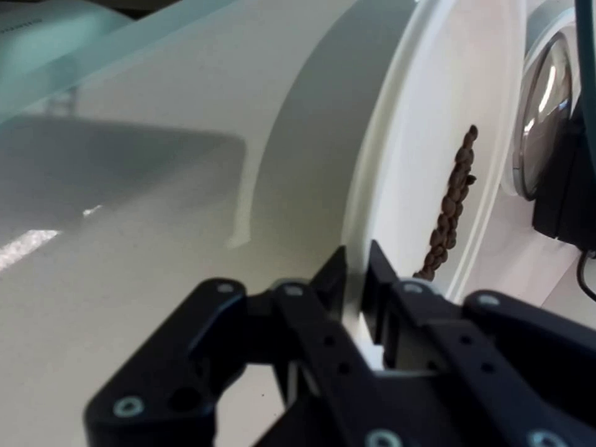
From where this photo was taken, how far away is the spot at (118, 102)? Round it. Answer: 15 centimetres
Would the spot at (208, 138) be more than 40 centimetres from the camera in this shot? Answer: no
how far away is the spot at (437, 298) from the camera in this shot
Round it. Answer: 13 centimetres
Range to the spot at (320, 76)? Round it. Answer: 21 centimetres
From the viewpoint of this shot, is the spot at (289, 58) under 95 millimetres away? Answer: no
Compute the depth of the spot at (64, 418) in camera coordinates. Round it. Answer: 17 centimetres
